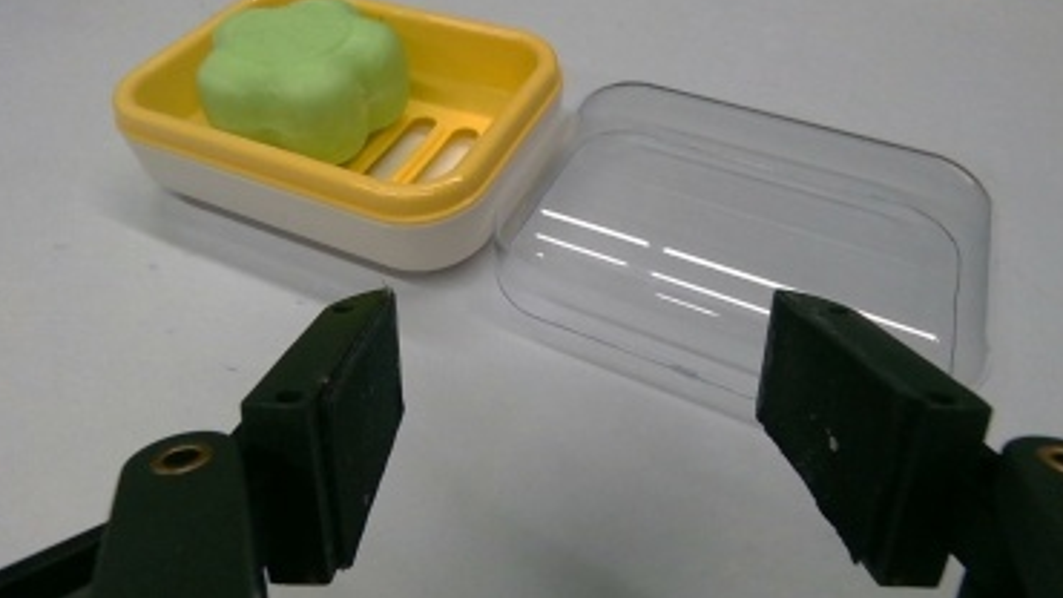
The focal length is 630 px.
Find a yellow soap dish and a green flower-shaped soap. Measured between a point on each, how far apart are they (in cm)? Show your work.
Yellow soap dish: pixel (354, 202), depth ≈ 16.8 cm
Green flower-shaped soap: pixel (308, 76), depth ≈ 18.3 cm
Difference in the image plane ≈ 4.4 cm
Depth difference = 18.3 − 16.8 = 1.5 cm
Total distance = √(difference in the image plane² + depth difference²) = √(4.4² + 1.5²) = 4.6 cm
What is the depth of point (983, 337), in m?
0.174
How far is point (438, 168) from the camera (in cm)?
21.3
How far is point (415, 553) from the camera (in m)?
0.142
